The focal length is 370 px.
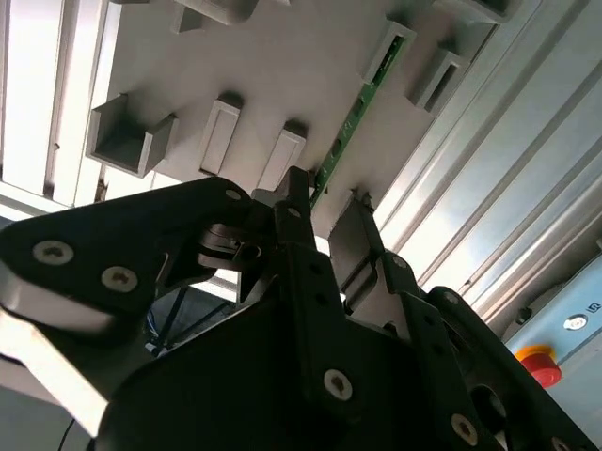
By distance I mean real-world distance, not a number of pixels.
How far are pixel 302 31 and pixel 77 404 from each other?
22.2 cm

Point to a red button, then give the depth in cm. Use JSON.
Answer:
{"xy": [538, 363], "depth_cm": 30.2}

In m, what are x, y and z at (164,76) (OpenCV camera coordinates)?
(-0.089, -0.096, 0.242)

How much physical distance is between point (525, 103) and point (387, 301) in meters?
0.215

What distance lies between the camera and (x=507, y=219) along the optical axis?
29.4 centimetres

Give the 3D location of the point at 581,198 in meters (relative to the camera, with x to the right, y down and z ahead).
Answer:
(0.216, -0.018, 0.282)

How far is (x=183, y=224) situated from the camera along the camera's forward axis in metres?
0.092

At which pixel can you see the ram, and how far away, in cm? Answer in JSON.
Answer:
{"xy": [356, 113], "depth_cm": 23.9}

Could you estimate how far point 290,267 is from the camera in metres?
0.089

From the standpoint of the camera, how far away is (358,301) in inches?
4.87

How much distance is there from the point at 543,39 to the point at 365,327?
0.776 feet

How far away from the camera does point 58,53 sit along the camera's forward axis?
24.3 centimetres

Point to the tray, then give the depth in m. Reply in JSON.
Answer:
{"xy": [283, 76], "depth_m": 0.239}

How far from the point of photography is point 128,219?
84 millimetres

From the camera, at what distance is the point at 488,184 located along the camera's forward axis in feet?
0.915

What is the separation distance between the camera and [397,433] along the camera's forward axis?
0.068 meters

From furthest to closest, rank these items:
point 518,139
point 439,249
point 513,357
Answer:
point 439,249
point 518,139
point 513,357

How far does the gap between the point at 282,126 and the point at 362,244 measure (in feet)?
0.483

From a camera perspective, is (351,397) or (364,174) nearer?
(351,397)

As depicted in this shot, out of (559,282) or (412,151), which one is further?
(559,282)
